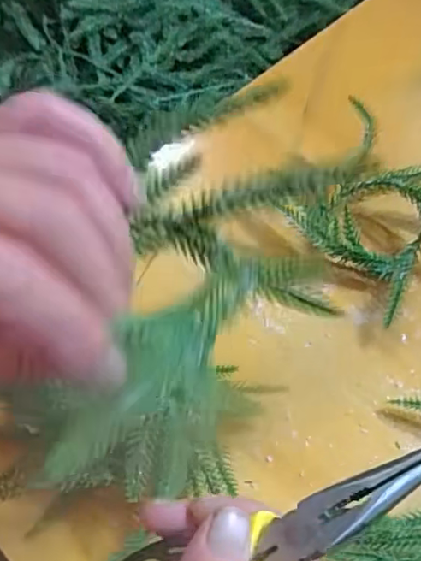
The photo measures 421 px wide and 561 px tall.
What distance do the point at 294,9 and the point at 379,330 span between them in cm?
45.9

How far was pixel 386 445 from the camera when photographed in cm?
30.2

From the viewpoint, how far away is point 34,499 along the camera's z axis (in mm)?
295

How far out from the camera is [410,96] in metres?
0.43

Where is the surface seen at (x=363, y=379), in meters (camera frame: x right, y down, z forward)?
(0.087, 0.057, 0.321)

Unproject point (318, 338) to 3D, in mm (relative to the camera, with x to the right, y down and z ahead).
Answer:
(64, 36, 337)

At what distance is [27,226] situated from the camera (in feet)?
0.53

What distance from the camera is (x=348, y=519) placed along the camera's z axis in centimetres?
16.6

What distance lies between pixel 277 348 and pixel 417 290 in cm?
9.1

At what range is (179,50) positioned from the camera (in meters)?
0.64

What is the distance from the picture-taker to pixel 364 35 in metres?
0.47

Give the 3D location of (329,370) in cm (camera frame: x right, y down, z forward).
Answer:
(6.9, 5.3, 32.5)

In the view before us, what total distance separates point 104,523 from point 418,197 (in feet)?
0.84

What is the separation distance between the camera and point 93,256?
6.81 inches

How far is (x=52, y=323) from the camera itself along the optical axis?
156 millimetres
